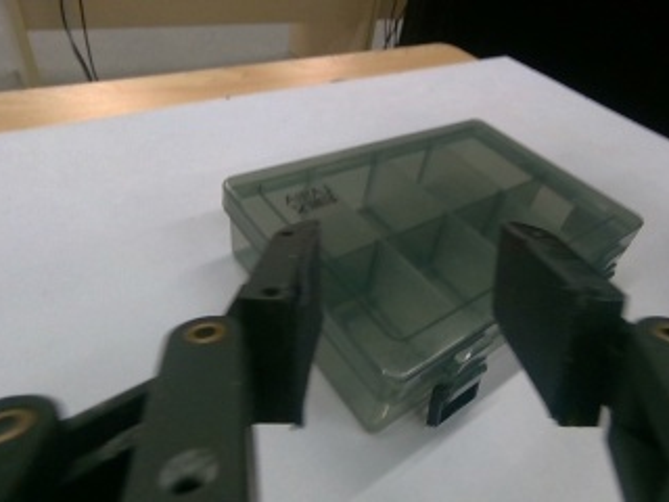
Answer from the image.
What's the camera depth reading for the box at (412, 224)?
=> Estimated at 0.226 m.
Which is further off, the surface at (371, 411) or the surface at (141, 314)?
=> Probably the surface at (141, 314).
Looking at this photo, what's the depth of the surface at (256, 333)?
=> 0.076 m, roughly.
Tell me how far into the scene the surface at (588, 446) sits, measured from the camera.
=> The camera is 0.194 m from the surface at (588, 446).
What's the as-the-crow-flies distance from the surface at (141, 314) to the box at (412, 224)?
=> 0.137 m
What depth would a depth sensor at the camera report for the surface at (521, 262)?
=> About 0.089 m.
